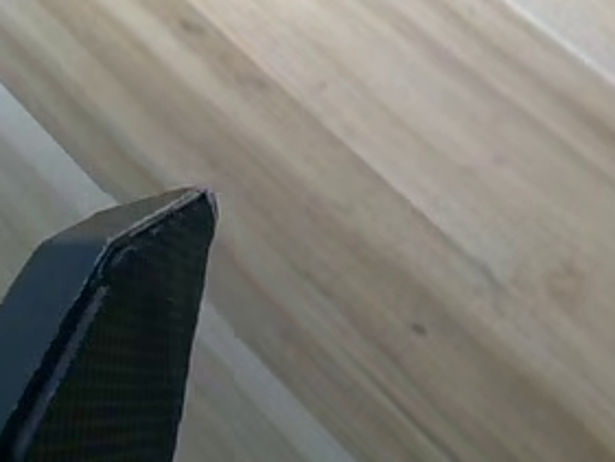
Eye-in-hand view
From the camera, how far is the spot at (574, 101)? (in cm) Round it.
26 centimeters
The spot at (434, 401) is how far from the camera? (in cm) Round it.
21 centimeters
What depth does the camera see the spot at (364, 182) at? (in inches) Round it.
9 inches
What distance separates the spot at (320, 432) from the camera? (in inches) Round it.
8 inches
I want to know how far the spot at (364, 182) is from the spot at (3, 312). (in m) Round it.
0.17 meters
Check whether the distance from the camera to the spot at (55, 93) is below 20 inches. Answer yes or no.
yes
